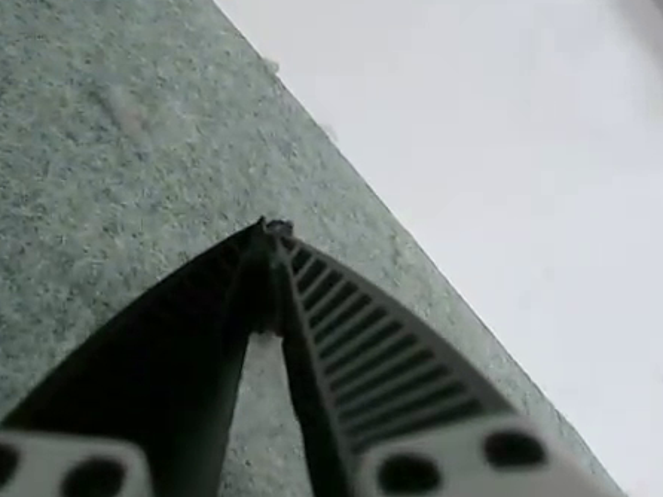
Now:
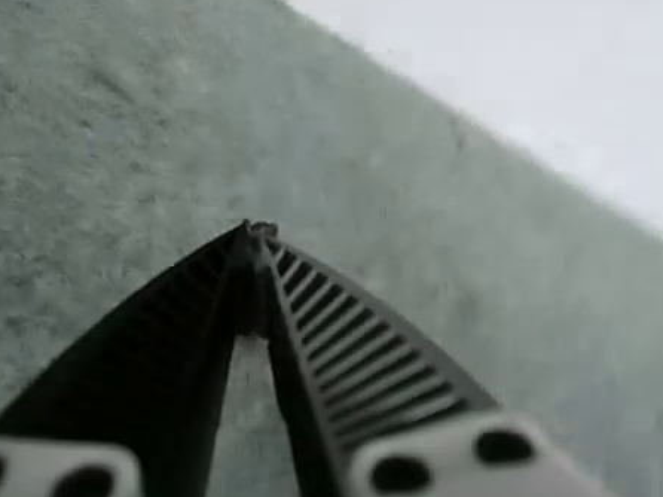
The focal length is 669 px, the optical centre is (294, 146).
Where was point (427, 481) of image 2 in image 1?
on the gripper
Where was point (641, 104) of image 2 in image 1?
[562, 270]
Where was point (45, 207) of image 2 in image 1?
[13, 208]
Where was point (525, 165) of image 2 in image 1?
[446, 294]
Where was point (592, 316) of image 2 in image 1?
hidden
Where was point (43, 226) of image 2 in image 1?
[7, 227]
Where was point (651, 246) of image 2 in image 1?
[536, 403]
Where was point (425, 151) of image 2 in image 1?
[365, 254]
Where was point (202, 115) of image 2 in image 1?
[179, 160]
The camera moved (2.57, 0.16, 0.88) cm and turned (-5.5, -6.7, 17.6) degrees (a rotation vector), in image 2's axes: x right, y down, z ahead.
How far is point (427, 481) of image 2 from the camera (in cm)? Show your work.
In image 1: it moves with the camera, so can't triangulate
Estimated depth ≈ 7.0 cm
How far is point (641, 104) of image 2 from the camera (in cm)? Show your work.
In image 1: (562, 270)
Lens distortion: small
With the camera's turn undone = (562, 270) rotated by (5.5, 6.7, -17.6) degrees = (671, 108)
Shift in x = 671 − 641 = 30 px
Pixels from centre = 671 − 294 = 377 px
Depth = (focal length × move right − pixels from centre × move ahead) ÷ shift = (669 × 2.57 − 377 × 0.88) ÷ 30 = (1719.33 − 331.76) ÷ 30 = 1387.57 ÷ 30 = 46.3 cm
